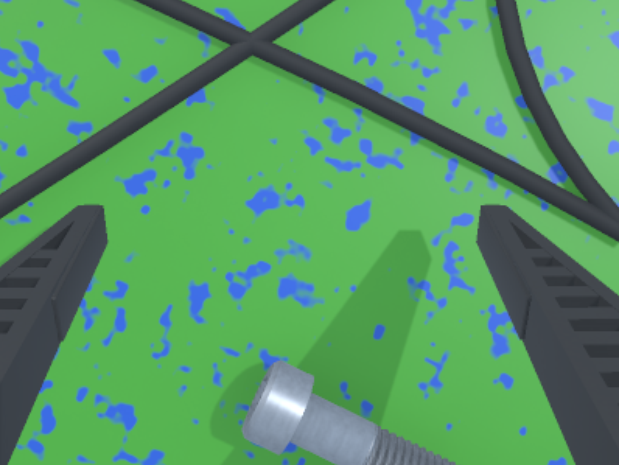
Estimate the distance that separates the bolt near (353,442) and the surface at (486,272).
5.2 cm
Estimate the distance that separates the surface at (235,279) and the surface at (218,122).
3.8 cm
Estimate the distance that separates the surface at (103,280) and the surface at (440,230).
8.2 cm
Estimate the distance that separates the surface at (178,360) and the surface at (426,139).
8.0 cm
